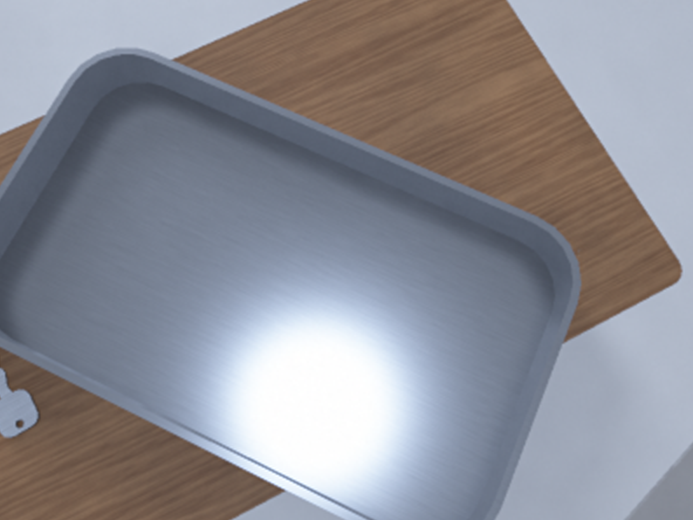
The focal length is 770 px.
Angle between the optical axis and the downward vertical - 14 degrees
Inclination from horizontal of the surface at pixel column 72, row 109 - 90 degrees
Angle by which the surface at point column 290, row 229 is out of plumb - 90 degrees
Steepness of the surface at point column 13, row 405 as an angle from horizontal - 1 degree
